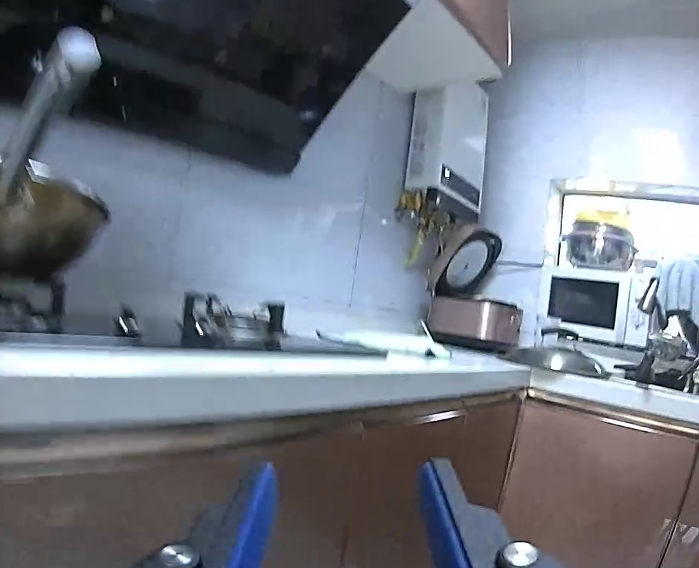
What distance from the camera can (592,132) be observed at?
4.869 ft

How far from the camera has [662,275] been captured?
1.039 m

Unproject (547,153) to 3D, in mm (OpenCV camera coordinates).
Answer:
(764, -534, 1596)

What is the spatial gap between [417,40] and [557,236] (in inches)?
34.15

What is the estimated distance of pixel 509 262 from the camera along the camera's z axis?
162.9cm

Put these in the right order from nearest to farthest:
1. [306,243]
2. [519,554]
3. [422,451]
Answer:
[519,554] → [422,451] → [306,243]

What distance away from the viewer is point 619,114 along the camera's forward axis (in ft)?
4.646

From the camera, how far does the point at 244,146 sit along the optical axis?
0.969 meters

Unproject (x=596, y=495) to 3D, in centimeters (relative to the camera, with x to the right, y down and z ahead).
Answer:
(56.4, 45.5, 81.9)

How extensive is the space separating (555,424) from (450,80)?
1.067 m

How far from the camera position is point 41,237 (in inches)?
16.52

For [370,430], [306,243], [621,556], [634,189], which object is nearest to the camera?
[370,430]

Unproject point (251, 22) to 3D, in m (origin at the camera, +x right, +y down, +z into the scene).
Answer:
(-0.179, -0.497, 0.727)

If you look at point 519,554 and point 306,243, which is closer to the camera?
point 519,554

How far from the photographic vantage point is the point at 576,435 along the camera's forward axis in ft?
2.906

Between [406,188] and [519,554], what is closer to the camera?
[519,554]

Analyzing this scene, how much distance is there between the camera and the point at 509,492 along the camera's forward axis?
96.2 centimetres

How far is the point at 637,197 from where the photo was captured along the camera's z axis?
1402mm

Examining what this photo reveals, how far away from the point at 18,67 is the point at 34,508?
0.723 metres

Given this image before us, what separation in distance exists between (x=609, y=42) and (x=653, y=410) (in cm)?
151.3

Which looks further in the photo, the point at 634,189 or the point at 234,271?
the point at 634,189

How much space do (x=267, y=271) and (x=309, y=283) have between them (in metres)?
0.145

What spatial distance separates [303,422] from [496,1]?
1324 millimetres
